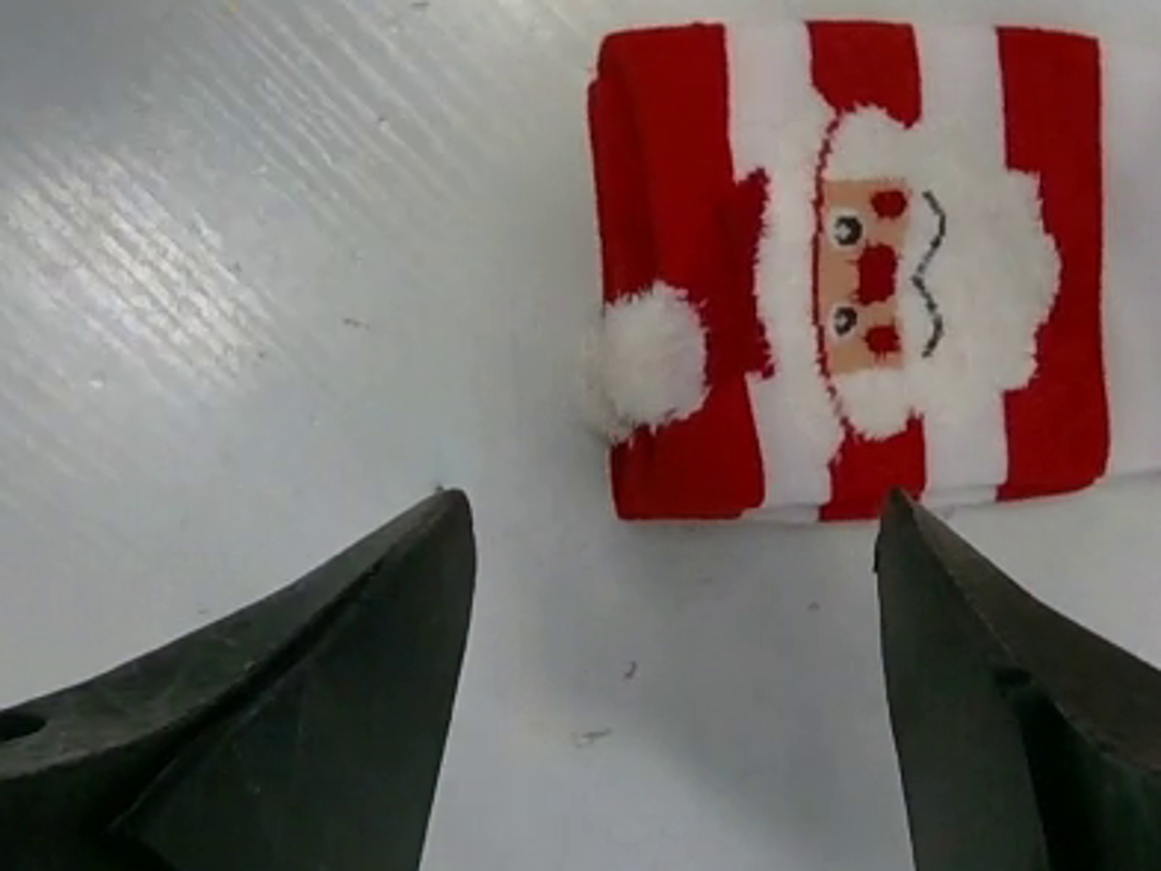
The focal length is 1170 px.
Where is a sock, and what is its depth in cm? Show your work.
Pixel: (940, 264)
Opposite edges: (1110, 45), (1110, 473)
Size in pixels = 473 - 45 = 428 px
Real size ~ 7.7 cm
Distance from the camera = focal length * real size / size in pixels = 1170 * 7.7 / 428 = 21.0 cm
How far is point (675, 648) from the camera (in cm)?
21.7
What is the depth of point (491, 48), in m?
0.20
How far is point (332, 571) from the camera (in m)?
0.12
